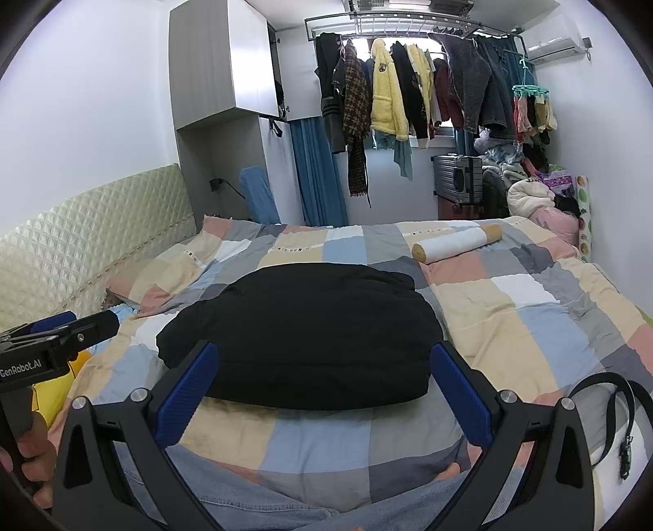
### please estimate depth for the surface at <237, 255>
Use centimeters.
~106.3 cm

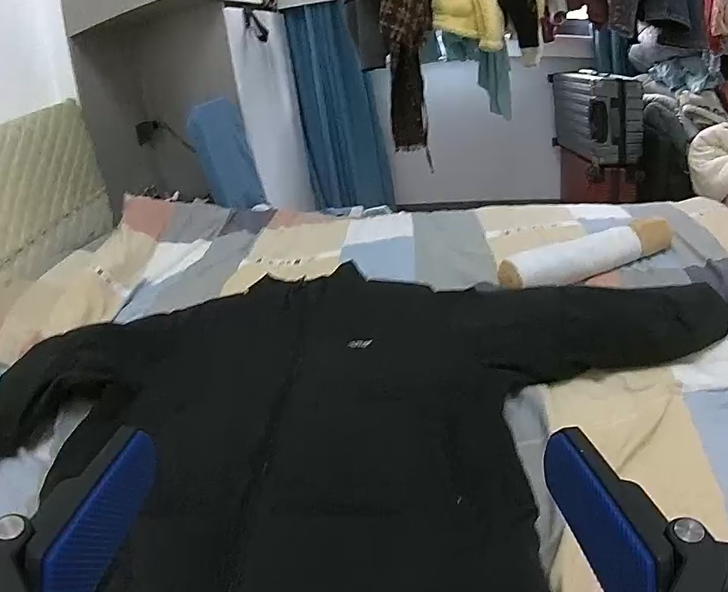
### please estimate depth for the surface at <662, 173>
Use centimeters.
~171.6 cm

